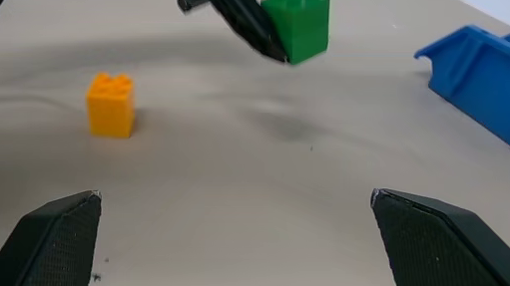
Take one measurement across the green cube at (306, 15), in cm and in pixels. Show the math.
True size: about 4.0 cm
Edge pixels: (277, 30), (328, 5)
Apparent size = sqrt((328 - 277)^2 + (30 - 5)^2) = 57 px
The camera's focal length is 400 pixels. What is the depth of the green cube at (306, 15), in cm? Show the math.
Depth = focal length * true size / apparent size = 400 * 4.0 / 57 = 28.1 cm
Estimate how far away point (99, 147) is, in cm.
30.4
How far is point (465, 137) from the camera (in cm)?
36.2
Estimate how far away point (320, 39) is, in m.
0.288
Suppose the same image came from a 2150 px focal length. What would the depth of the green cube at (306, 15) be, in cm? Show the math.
Depth = focal length * true size / apparent size = 2150 * 4.0 / 57 = 150.9 cm
